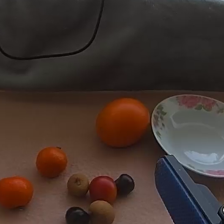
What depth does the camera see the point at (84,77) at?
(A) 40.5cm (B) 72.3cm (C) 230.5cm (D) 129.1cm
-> (A) 40.5cm
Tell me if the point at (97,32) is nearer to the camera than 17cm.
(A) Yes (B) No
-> (B) No
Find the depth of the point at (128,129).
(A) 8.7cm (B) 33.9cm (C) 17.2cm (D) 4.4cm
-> (B) 33.9cm
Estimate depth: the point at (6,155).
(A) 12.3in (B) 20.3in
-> (A) 12.3in
